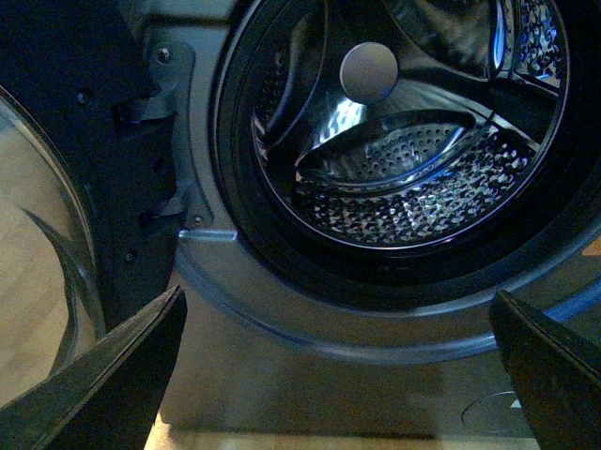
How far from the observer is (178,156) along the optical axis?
0.317 metres

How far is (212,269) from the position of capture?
38.7 cm

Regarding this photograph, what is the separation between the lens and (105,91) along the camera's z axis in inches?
9.09

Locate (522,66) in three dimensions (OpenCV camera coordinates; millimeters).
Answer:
(388, -287, 647)

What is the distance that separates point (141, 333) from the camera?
7.6 cm

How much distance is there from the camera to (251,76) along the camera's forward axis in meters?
0.287

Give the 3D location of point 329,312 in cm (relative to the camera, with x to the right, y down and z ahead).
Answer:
(3.3, 9.2, 42.1)

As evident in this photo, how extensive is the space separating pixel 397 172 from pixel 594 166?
0.461 meters

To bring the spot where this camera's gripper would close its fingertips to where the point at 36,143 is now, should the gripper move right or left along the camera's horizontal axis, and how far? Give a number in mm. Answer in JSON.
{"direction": "left", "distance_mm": 149}

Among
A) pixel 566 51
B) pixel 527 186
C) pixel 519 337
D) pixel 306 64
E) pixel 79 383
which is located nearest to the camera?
pixel 79 383

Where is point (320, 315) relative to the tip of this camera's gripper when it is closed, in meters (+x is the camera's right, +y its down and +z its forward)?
(0.013, 0.078, 0.322)

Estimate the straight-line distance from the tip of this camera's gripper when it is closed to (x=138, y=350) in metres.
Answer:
0.051

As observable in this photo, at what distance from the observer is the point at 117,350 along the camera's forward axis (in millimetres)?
72

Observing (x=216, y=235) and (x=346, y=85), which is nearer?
(x=216, y=235)

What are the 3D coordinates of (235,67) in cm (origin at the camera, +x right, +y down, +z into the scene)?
(-4.9, -12.4, 28.2)

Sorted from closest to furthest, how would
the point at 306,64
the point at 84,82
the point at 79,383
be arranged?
the point at 79,383 → the point at 84,82 → the point at 306,64

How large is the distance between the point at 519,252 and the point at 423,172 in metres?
0.413

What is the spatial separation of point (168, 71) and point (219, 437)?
0.539 m

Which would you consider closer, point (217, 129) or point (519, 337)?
point (519, 337)

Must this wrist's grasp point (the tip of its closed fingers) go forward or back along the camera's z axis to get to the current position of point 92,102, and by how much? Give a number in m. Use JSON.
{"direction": "forward", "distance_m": 0.122}

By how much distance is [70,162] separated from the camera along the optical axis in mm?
217

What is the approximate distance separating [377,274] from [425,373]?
0.483ft

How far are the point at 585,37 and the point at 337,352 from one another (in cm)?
38.9

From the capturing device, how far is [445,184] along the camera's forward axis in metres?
0.714

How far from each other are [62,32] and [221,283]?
10.21 inches

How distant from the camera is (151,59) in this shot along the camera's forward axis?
27.6cm

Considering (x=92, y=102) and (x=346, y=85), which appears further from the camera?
(x=346, y=85)
